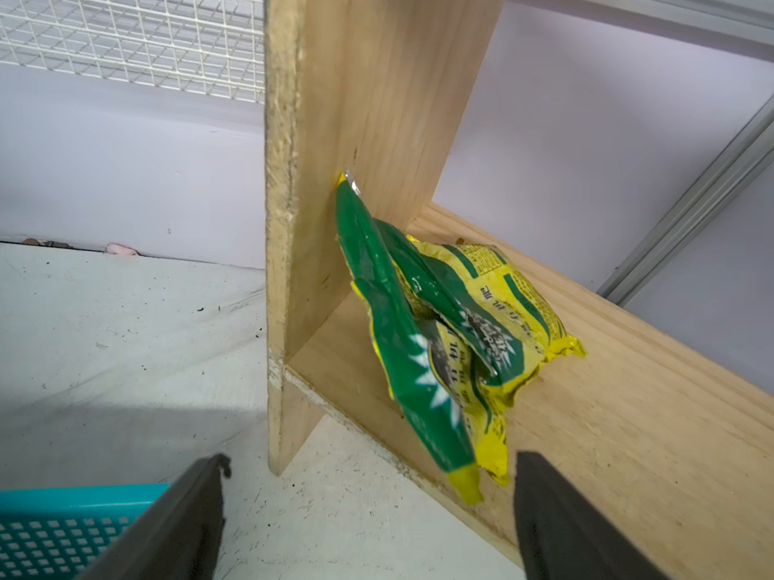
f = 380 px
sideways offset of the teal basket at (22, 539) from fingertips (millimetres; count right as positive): -237
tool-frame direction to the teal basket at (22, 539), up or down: down
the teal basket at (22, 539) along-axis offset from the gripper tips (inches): 3.4
